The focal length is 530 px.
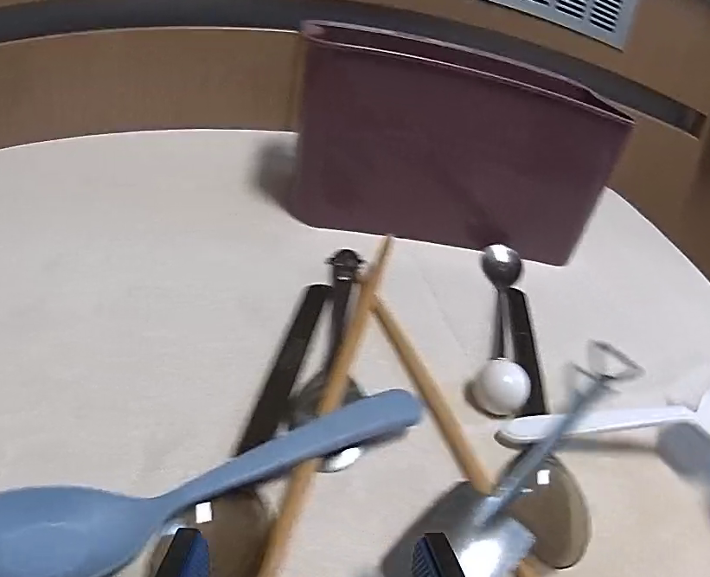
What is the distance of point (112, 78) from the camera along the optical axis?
1.157ft

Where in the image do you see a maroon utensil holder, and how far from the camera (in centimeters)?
(445,139), 26.8 centimeters

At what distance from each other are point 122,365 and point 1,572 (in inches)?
3.76

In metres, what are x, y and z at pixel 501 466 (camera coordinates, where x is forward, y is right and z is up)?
(0.178, 0.053, -0.062)

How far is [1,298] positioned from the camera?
0.671ft

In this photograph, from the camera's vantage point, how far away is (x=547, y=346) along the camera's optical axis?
0.805ft

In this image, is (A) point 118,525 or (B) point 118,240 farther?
(B) point 118,240

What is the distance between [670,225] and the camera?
55.6 cm

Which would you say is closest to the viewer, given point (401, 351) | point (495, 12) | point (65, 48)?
point (401, 351)

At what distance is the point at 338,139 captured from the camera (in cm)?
26.6

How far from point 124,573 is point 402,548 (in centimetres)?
8.2

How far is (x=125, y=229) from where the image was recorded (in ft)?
0.868

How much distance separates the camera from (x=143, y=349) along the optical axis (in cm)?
19.3

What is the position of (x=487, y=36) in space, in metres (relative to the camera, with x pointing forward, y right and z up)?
(0.406, 0.112, 0.217)

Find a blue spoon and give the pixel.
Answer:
[134, 503]

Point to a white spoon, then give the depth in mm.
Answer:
[636,425], 186 mm

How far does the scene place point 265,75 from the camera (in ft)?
1.268

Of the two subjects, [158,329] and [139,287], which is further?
[139,287]

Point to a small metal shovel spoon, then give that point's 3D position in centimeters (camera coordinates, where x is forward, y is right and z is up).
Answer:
[491, 542], at (14.3, 4.3, -7.4)

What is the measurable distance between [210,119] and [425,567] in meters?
0.374

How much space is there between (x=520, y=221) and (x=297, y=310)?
0.484ft
